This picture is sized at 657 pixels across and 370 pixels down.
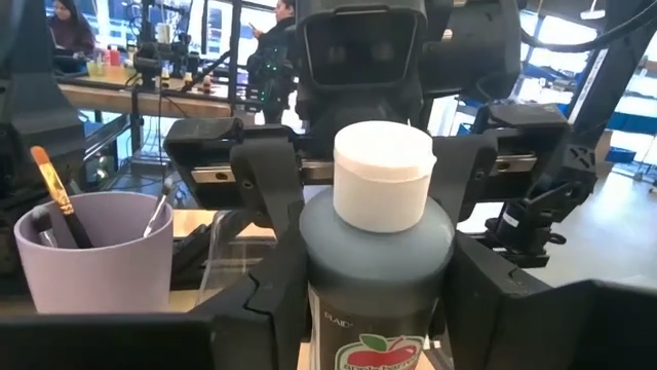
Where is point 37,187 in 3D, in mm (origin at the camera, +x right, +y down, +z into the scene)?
(-247, 0, 278)

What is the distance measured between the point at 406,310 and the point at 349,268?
0.064 ft

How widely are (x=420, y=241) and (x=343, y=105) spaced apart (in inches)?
3.64

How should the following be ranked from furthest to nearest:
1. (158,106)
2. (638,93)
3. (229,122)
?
1. (638,93)
2. (158,106)
3. (229,122)

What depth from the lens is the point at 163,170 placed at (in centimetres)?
238.9

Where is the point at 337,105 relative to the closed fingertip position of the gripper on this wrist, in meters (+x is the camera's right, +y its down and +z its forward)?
(-0.007, -0.059, 0.050)

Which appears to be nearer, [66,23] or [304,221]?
[304,221]

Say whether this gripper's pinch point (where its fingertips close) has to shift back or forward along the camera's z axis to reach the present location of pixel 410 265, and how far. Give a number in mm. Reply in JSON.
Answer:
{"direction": "back", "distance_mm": 26}

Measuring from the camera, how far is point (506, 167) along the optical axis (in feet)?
0.54

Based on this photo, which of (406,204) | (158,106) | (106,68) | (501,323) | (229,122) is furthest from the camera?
(106,68)

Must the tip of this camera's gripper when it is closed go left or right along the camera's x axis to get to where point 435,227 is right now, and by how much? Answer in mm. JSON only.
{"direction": "right", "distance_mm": 18}

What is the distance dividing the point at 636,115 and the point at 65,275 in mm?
6475

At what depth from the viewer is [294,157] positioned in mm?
143

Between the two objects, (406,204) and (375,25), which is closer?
(406,204)

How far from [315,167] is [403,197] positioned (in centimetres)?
9.1

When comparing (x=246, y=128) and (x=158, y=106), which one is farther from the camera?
(x=158, y=106)

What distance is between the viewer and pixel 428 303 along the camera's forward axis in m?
0.09

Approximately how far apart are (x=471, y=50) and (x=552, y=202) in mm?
340

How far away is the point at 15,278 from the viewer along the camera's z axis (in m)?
0.29

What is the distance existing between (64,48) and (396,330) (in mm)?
4099

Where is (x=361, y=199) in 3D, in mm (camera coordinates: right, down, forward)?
(8, 3, 82)

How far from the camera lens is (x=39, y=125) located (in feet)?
0.83

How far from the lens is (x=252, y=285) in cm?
6.9

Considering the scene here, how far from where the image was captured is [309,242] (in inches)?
3.58

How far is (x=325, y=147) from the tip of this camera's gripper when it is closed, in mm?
70

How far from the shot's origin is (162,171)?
2375mm

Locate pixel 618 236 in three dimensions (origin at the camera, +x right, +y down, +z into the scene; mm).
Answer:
(2652, 449, 3029)
